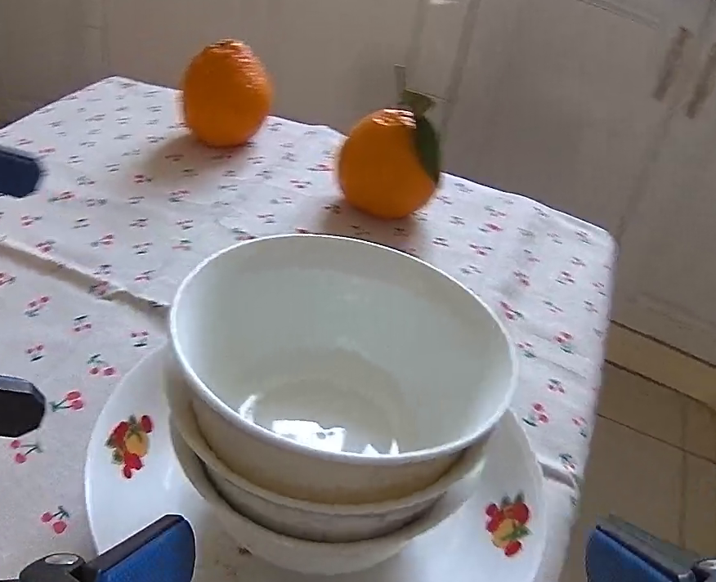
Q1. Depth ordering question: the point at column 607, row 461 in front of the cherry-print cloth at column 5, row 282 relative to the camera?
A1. Nope

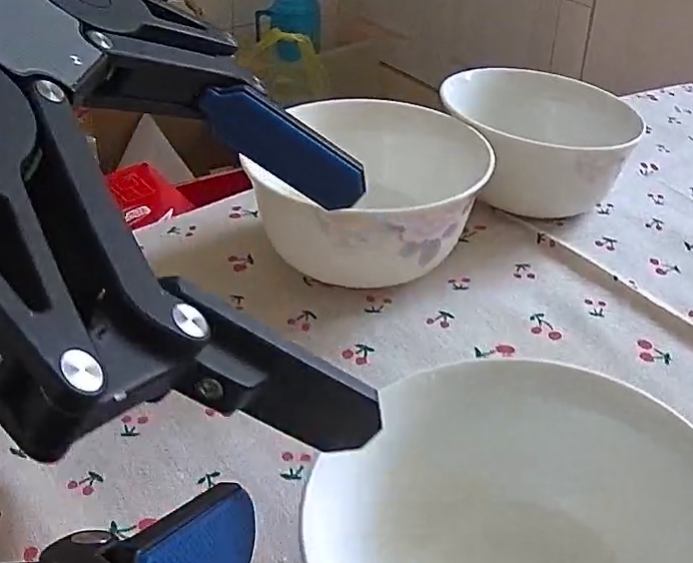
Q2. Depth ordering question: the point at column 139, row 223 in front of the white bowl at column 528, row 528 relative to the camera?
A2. Nope

